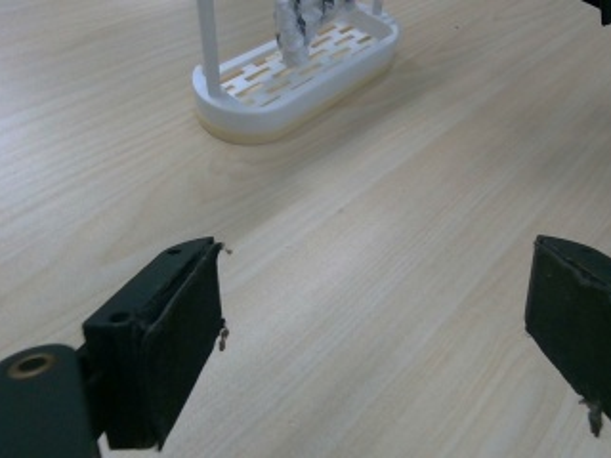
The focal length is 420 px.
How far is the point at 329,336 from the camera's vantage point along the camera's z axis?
185mm

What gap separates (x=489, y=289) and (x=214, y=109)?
178 millimetres

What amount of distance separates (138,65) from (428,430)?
284mm

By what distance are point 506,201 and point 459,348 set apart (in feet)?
0.345

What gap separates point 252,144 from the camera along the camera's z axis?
0.253 meters

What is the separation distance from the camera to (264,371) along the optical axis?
17.5 centimetres

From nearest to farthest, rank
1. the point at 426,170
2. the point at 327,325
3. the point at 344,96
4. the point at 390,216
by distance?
the point at 327,325 → the point at 390,216 → the point at 426,170 → the point at 344,96

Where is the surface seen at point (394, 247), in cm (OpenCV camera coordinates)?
(4.7, 1.0, 21.6)

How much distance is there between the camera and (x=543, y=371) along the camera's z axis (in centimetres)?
18.1

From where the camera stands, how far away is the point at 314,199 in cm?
23.2

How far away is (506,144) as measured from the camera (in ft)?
0.898

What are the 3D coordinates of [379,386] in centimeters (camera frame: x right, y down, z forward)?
(3.1, 6.7, 17.3)

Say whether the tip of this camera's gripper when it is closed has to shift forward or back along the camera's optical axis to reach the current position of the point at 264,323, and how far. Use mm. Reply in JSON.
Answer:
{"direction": "forward", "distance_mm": 75}

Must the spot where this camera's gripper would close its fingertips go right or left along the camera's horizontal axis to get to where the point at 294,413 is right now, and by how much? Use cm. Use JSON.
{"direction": "left", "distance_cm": 2.4}

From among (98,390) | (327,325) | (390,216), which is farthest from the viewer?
(390,216)

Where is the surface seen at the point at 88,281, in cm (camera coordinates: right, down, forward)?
(-9.7, 2.4, 19.4)

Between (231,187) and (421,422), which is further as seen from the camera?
(231,187)

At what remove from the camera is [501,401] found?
0.172 meters

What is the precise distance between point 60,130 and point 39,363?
22.3 centimetres

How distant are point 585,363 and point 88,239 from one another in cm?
20.7

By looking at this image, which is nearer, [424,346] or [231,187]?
[424,346]

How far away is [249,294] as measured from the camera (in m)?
0.195

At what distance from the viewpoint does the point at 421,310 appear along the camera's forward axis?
0.642 ft

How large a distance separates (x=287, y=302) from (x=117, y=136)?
0.145 m

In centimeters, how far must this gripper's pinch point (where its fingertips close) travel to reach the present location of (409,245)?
11.2

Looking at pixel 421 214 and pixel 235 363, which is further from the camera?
pixel 421 214

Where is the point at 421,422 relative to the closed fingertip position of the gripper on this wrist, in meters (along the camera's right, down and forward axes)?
(0.028, 0.072, 0.053)
